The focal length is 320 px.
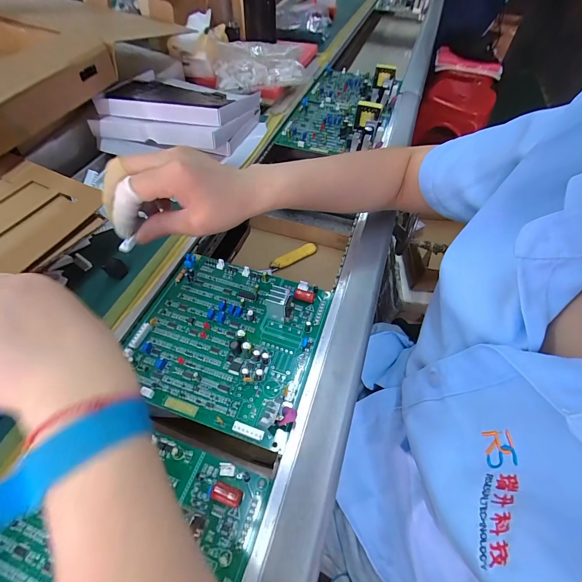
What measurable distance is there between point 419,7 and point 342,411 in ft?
4.883

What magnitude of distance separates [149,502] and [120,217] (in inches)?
7.73

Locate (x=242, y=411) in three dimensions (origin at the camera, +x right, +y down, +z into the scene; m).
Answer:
(-0.045, 0.109, 0.287)

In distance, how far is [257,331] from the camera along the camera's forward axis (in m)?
0.335

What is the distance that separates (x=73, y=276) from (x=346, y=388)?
331mm

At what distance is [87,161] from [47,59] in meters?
0.129

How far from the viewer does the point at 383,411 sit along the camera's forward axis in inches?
14.43

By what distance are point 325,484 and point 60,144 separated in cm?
56.4

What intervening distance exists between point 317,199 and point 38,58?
1.396ft

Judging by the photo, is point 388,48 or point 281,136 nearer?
point 281,136

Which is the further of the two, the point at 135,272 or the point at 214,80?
the point at 214,80

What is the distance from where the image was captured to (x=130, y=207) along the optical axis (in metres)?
0.241

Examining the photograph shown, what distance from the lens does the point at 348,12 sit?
3.773 feet

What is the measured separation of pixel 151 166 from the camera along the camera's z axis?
239mm

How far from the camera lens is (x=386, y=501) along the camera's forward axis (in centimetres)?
34.5

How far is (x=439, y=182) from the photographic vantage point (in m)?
0.315

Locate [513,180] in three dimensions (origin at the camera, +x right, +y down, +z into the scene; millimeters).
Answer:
(164, -81, 233)

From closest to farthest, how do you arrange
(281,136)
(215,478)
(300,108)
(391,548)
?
(215,478)
(391,548)
(281,136)
(300,108)

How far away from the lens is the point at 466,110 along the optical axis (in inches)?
61.51

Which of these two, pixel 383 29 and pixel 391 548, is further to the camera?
pixel 383 29

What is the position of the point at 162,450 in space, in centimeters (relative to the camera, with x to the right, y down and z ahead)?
(-10.8, 13.4, 26.5)

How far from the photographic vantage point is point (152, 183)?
0.776 ft

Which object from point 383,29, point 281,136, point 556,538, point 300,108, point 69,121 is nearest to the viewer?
point 556,538
